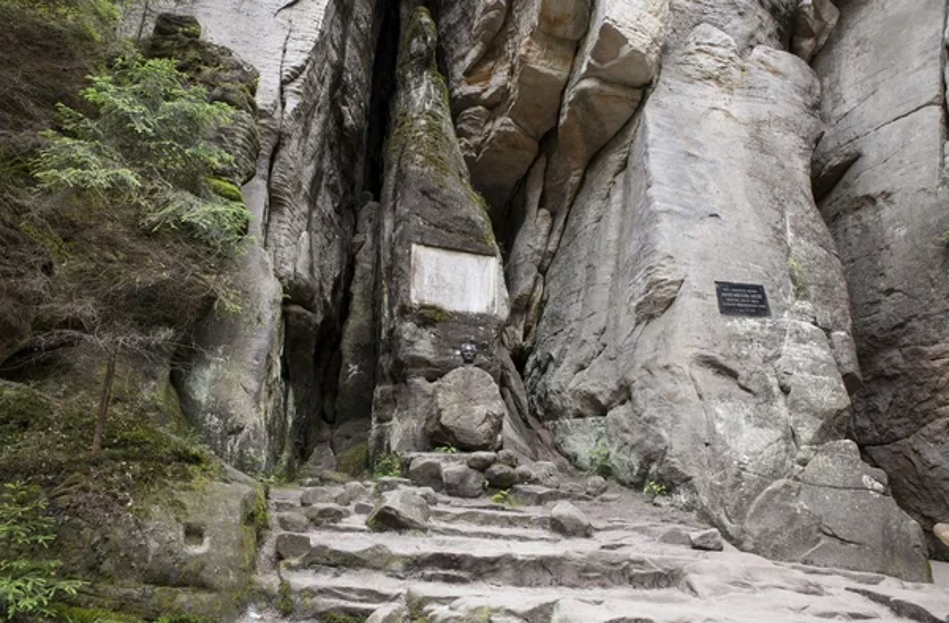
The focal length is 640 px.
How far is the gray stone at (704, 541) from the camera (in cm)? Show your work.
Edge pixels: (688, 539), (723, 539)
Actual size ≈ 37.4 cm
Apparent size = 723 − 688 = 35 px
Depth = focal length × actual size ÷ apparent size = 640 × 37.4 ÷ 35 = 683.9 cm
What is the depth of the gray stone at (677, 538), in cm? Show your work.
Edge pixels: (658, 537), (691, 541)
Actual size ≈ 35.9 cm
Apparent size = √((691 − 658)² + (541 − 537)²) = 33 px
Depth = focal length × actual size ÷ apparent size = 640 × 35.9 ÷ 33 = 696.2 cm
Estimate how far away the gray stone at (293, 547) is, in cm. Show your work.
Edge pixels: (274, 546), (311, 545)
Actual size ≈ 28.6 cm
Apparent size = √((311 − 274)² + (546 − 545)²) = 37 px
Depth = focal length × actual size ÷ apparent size = 640 × 28.6 ÷ 37 = 494.7 cm
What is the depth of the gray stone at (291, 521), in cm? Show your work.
Edge pixels: (275, 521), (309, 521)
Actual size ≈ 30.0 cm
Apparent size = 309 − 275 = 34 px
Depth = focal length × actual size ÷ apparent size = 640 × 30.0 ÷ 34 = 564.7 cm
